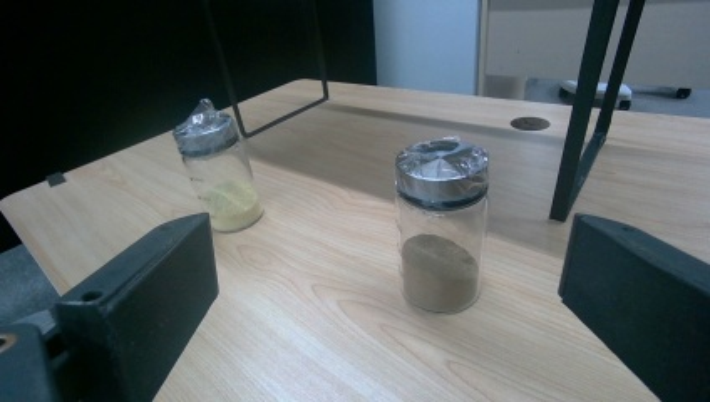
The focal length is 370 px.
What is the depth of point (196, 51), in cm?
128.7
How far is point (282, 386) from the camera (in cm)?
24.5
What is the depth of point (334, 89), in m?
0.851
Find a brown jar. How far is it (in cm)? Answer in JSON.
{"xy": [439, 226], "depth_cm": 22.6}
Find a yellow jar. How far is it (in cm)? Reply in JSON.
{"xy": [215, 171], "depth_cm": 35.4}
